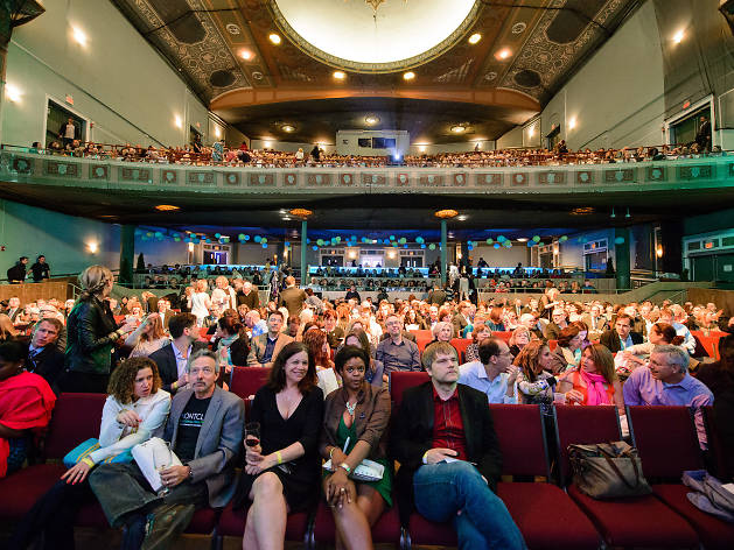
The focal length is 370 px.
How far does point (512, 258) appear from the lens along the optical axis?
939 inches

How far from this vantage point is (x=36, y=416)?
2.26 m

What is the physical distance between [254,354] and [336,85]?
729 inches

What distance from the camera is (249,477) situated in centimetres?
199

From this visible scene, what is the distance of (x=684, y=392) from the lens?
2.53 m

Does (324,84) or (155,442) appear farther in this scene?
(324,84)

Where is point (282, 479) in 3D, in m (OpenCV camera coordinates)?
(-0.46, 1.11, 1.99)

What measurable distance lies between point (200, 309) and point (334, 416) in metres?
4.22

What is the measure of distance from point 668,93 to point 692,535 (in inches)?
616

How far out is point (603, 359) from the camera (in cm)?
276

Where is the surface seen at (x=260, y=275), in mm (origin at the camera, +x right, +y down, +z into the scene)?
(-4858, 24, 16789)

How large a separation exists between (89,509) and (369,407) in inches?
62.4

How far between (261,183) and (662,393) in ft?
39.8

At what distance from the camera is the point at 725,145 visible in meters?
10.8

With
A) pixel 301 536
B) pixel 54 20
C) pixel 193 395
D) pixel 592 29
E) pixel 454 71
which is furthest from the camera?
pixel 454 71

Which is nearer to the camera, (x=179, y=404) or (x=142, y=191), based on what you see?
(x=179, y=404)

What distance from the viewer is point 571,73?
56.0ft

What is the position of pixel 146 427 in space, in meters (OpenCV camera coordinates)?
(-1.29, 0.89, 2.14)

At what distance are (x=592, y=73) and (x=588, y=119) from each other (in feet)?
6.03

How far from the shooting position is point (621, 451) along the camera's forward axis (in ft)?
6.92

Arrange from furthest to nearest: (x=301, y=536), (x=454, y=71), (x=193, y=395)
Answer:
(x=454, y=71) → (x=193, y=395) → (x=301, y=536)

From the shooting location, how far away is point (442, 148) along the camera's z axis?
2352 centimetres

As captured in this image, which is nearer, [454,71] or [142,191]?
[142,191]
